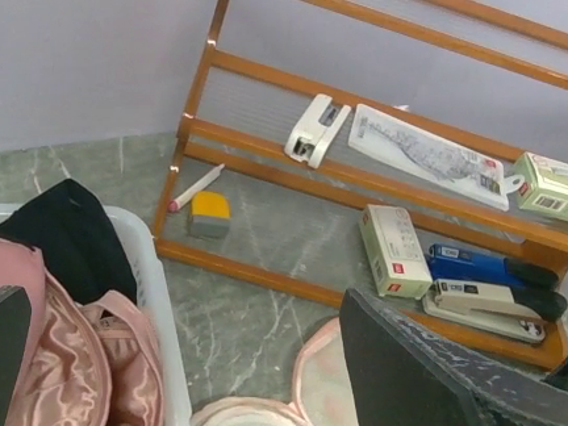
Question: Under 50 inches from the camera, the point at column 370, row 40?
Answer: yes

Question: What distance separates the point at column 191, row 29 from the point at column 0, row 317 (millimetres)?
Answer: Approximately 595 millimetres.

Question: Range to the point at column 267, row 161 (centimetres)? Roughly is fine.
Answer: Maybe 75 centimetres.

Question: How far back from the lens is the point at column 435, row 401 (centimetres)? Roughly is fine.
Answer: Maybe 9 centimetres.

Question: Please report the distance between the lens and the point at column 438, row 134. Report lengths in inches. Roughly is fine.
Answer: Approximately 26 inches.

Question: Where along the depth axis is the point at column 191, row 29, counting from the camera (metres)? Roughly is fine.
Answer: 0.67 metres.

